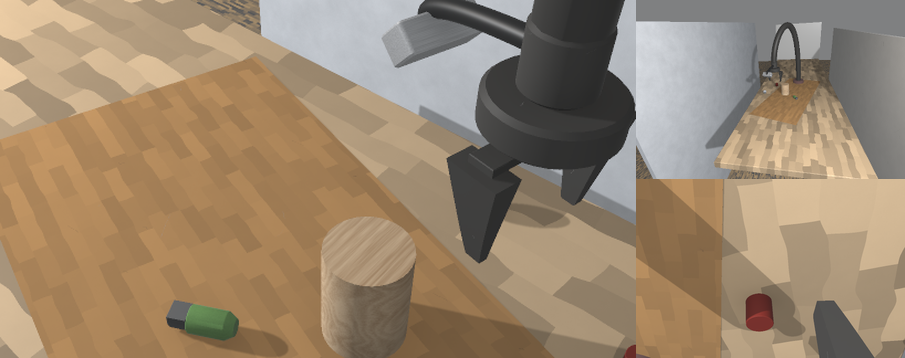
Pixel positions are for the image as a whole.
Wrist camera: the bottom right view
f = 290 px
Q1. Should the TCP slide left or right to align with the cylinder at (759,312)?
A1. right

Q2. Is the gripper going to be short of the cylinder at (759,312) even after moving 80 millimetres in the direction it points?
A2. no

